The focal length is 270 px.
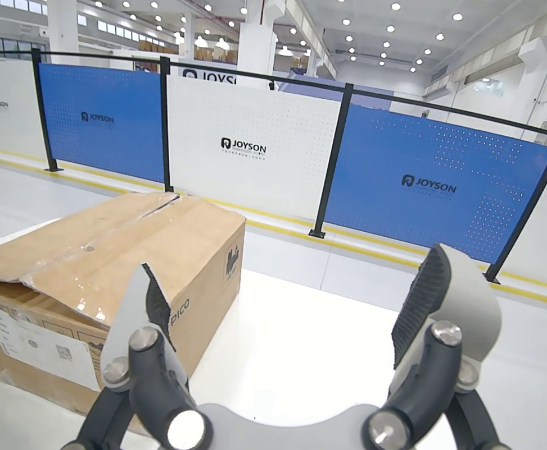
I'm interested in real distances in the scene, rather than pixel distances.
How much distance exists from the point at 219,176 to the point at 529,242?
2610 millimetres

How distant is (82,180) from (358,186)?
246.4 centimetres

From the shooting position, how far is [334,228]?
2.409 m

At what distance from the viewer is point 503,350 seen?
1298 millimetres

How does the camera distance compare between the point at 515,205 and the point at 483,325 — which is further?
the point at 515,205

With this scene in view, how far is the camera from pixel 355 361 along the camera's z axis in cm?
41.7

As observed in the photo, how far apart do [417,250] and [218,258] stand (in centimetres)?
221.3

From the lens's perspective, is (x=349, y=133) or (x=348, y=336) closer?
(x=348, y=336)

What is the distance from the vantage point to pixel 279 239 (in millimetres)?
2093

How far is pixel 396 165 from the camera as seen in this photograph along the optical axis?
6.632 ft

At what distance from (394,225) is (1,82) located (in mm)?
3752

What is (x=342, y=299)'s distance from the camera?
556 millimetres

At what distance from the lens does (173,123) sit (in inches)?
93.07

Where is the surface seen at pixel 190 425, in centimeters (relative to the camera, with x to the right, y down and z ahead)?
(-1.8, 4.2, 5.4)

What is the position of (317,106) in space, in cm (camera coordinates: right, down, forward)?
(31.0, -86.6, 205.2)

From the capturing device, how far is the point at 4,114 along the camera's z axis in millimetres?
2632

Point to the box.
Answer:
(95,280)

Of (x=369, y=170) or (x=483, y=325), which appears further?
(x=369, y=170)
